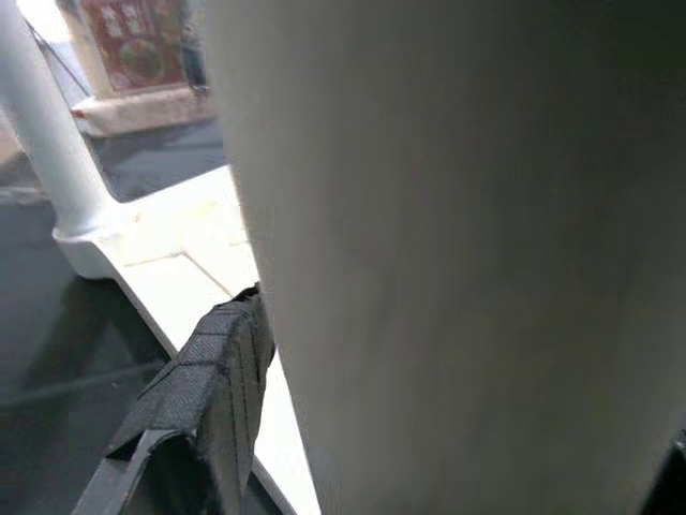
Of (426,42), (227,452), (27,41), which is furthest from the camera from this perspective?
(27,41)

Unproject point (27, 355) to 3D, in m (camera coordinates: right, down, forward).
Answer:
(-0.195, 0.063, 0.266)

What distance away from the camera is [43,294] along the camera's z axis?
0.312 metres

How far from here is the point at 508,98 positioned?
0.044m

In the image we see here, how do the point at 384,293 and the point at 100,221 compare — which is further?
the point at 100,221

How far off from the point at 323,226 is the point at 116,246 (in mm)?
288

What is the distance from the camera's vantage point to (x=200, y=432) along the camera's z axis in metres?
0.061

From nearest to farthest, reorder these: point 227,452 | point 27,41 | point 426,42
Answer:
1. point 426,42
2. point 227,452
3. point 27,41

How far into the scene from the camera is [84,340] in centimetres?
26.9

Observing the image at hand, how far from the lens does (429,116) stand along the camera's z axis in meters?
0.046

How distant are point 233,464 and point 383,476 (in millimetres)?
25

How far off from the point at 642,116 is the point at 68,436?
25.8 cm

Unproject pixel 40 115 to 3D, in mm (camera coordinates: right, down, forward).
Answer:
(-178, -81, 253)

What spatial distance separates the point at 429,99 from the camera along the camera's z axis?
0.148 ft

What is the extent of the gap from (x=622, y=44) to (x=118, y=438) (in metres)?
0.079

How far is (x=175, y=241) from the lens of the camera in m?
0.315

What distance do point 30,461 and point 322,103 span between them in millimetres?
241

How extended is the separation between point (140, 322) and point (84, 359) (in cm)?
3.7

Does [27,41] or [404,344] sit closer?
[404,344]

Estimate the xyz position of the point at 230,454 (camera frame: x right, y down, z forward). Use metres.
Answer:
(-0.018, 0.032, 0.069)

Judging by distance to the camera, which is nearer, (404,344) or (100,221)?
(404,344)

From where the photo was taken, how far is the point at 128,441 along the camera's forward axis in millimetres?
61

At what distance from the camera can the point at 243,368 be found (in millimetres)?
77
